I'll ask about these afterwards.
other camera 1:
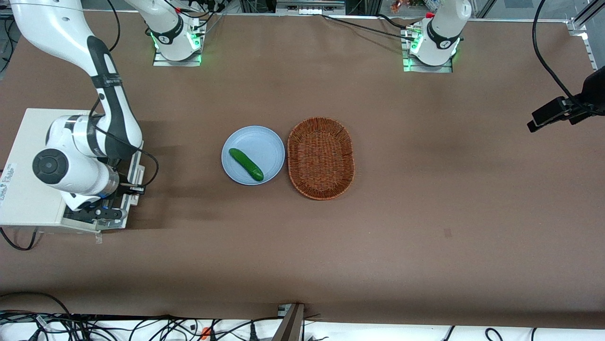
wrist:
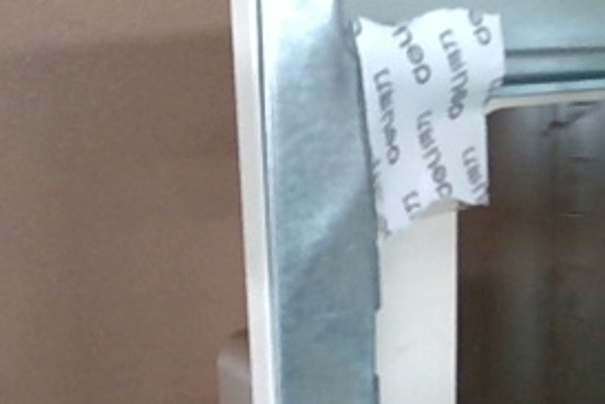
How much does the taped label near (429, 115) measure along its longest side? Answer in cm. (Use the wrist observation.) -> It's 3.0 centimetres long.
